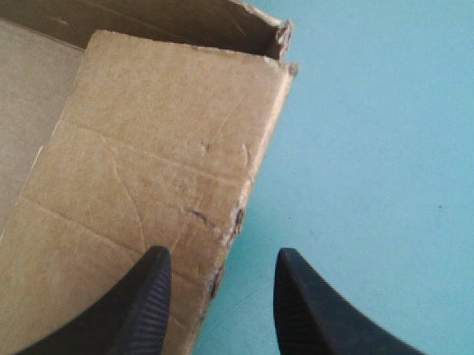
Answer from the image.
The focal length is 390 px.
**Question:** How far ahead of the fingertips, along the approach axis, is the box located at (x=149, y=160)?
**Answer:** The box located at (x=149, y=160) is 35 millimetres ahead.

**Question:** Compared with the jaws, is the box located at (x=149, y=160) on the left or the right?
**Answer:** That's left.

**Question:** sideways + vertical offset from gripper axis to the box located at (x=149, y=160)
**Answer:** Move 27 millimetres to the left and 26 millimetres up.

